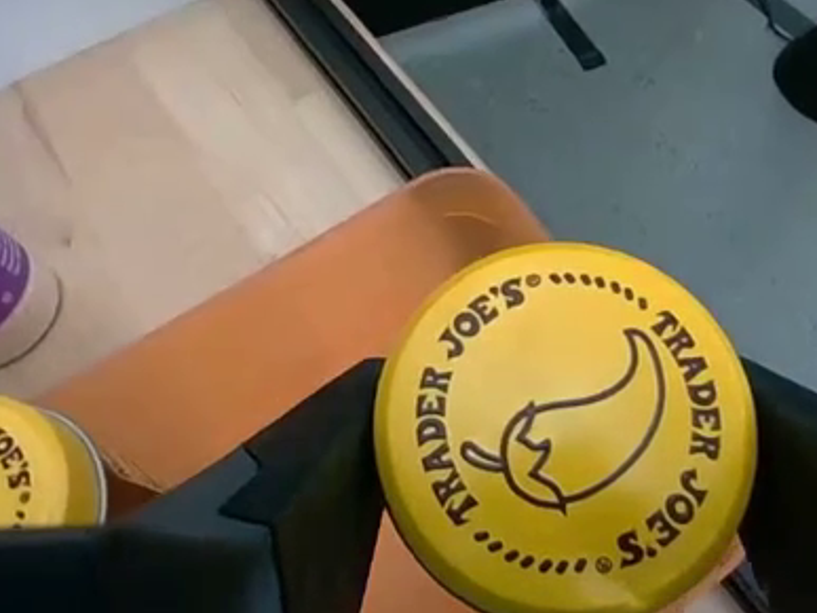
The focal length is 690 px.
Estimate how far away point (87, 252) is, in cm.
26.3
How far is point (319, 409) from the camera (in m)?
0.085
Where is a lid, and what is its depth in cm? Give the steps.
Pixel: (562, 415)
Opposite edges: (376, 437), (754, 437)
Size in the image = 754 - 376 = 378 px
Physical size ≈ 4.5 cm
Distance from the camera = focal length × physical size / size in the image = 690 × 4.5 / 378 = 8.2 cm
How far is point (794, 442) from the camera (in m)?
0.078
